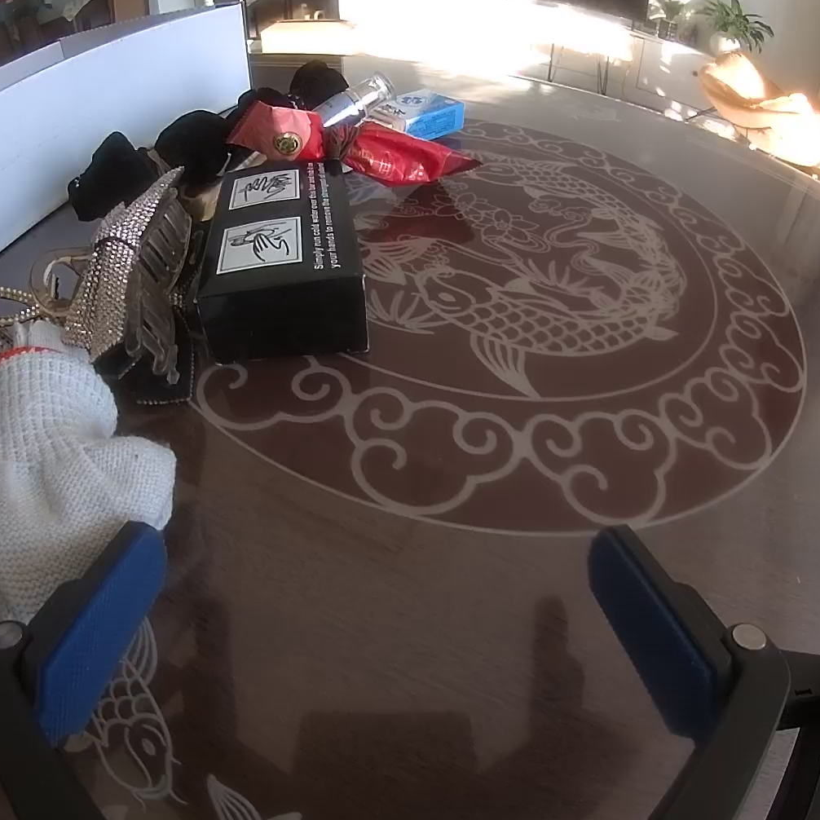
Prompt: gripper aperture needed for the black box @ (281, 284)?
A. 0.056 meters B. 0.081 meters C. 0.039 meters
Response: A. 0.056 meters

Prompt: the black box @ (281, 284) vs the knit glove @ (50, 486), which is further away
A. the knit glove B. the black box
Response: B. the black box

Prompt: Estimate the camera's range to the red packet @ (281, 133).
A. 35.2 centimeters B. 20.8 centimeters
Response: B. 20.8 centimeters

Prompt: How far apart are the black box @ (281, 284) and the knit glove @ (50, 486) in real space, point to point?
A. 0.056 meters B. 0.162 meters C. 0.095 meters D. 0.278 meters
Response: C. 0.095 meters

